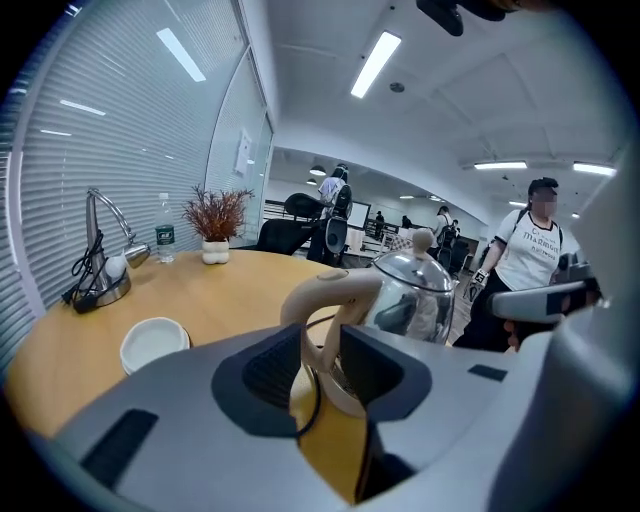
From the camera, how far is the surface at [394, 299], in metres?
0.121 m

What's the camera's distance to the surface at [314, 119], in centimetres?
251.8 cm

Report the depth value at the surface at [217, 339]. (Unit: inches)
8.2 in

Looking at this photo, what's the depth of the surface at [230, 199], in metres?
0.409 m

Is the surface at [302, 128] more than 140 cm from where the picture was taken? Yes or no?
yes

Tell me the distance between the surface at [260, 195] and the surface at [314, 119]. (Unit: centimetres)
198.2 cm

